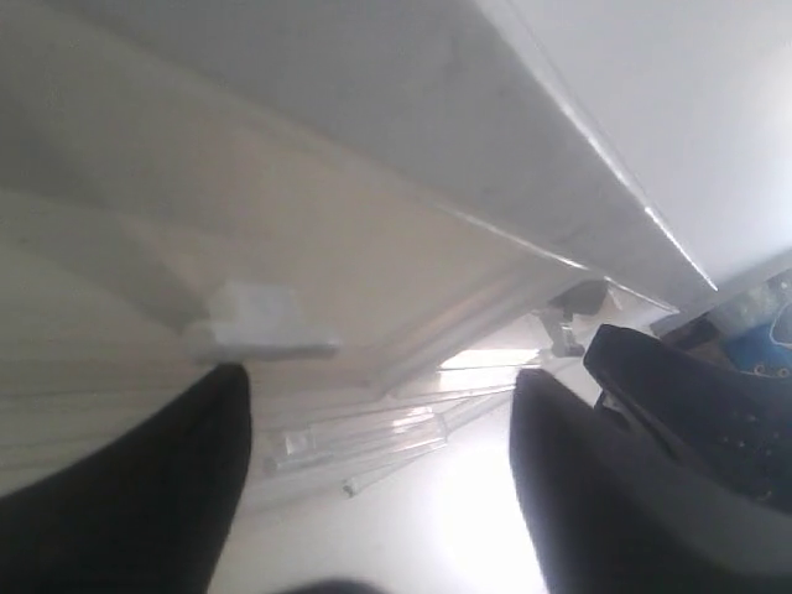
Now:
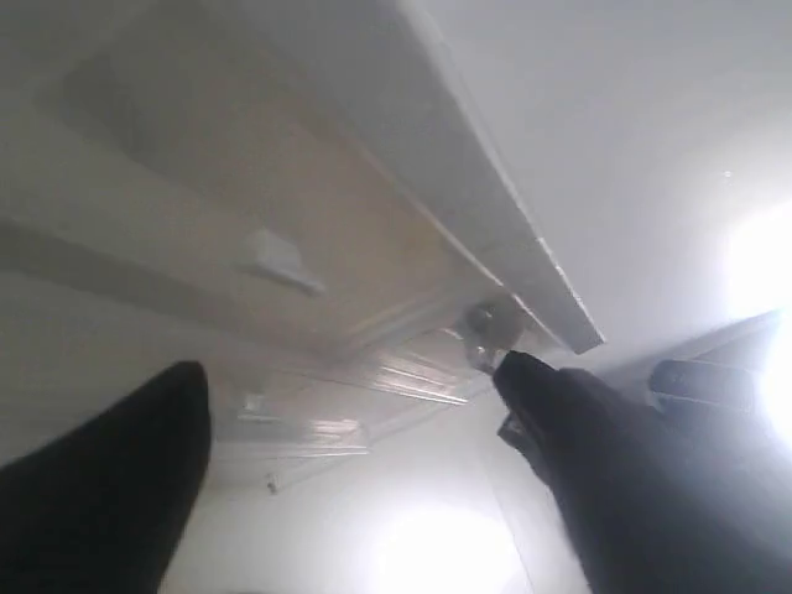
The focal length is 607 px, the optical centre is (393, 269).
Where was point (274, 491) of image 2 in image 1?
[351, 494]
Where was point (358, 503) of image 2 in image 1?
[450, 490]
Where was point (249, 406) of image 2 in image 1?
[290, 450]
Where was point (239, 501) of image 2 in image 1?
[318, 516]
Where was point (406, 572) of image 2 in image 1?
[513, 556]
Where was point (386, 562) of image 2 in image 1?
[490, 549]
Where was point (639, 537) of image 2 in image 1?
on the gripper
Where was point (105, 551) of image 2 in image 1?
on the gripper
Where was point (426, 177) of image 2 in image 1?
[442, 160]
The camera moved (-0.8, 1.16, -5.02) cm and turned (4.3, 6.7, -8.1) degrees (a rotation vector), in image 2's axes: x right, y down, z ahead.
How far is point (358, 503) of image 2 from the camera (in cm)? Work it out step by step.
Same point in image 1: (450, 490)
Lens distortion: small
Corrected for the turn = (450, 490) rotated by (-4.3, -6.7, 8.1) degrees = (344, 544)
Disparity in y = 544 − 503 = 41 px
Pixels from centre = 544 − 269 = 275 px
Depth = (focal length × move down − pixels from centre × move ahead) ÷ disparity = (607 × 1.16 − 275 × (-5.02)) ÷ 41 = (704.12 − (-1380.5)) ÷ 41 = 2084.62 ÷ 41 = 50.8 cm
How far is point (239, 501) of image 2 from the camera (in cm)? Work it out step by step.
Same point in image 1: (318, 516)
Lens distortion: small
Corrected for the turn = (318, 516) rotated by (-4.3, -6.7, 8.1) degrees = (201, 559)
Disparity in y = 559 − 501 = 58 px
Pixels from centre = 559 − 269 = 290 px
Depth = (focal length × move down − pixels from centre × move ahead) ÷ disparity = (607 × 1.16 − 290 × (-5.02)) ÷ 58 = (704.12 − (-1455.8)) ÷ 58 = 2159.92 ÷ 58 = 37.2 cm
